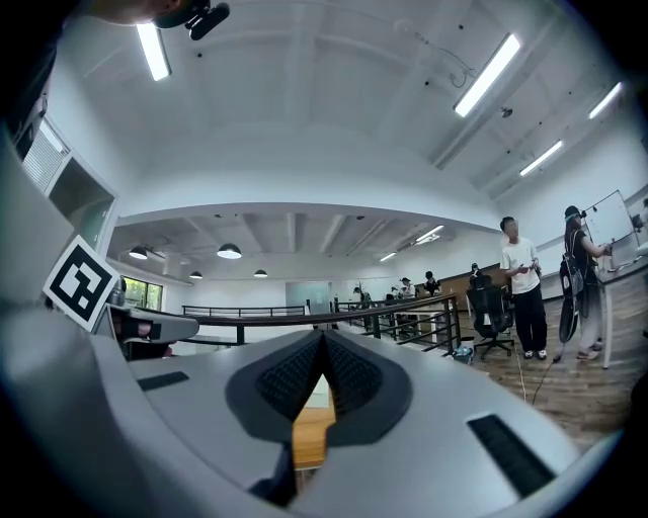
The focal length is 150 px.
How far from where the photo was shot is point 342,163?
1913 mm

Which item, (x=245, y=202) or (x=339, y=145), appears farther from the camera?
(x=339, y=145)

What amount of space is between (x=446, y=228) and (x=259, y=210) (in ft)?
19.075

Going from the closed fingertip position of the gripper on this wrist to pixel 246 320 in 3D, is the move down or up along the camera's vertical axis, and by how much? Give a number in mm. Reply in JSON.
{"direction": "down", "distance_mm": 528}

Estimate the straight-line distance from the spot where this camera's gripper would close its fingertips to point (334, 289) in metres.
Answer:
7.266

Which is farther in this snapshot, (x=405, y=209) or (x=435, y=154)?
(x=435, y=154)

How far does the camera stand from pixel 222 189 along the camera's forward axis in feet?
4.828

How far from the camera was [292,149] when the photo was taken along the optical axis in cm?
183.4

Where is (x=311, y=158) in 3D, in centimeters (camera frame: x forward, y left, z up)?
(183.9, 16.8, 130.1)

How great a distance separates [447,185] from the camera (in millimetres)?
2346

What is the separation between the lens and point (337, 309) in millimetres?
6935

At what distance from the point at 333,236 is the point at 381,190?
12.527 ft

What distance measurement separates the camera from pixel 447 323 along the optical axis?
1.627 meters

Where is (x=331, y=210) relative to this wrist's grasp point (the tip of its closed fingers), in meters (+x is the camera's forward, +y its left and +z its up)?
(1.664, -0.099, 0.580)

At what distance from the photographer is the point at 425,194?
6.815ft

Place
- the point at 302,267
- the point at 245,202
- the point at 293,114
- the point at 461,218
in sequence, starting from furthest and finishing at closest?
the point at 302,267
the point at 461,218
the point at 293,114
the point at 245,202

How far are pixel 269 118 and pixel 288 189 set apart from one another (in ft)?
4.854

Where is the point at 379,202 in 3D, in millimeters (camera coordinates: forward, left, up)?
(1798, -697, 658)

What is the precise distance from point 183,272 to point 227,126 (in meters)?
7.098

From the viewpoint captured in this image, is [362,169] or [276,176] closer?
[276,176]

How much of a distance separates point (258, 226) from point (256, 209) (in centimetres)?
350.2

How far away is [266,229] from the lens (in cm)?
506.3

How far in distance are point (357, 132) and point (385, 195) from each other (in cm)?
133.8

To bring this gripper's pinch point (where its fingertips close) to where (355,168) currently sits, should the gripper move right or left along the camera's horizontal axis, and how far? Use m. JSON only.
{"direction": "right", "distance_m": 0.453}

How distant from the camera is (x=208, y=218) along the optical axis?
379.6cm

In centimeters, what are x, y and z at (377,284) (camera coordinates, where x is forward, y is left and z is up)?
(713.6, -261.0, -146.4)

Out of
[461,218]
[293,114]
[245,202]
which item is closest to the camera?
[245,202]
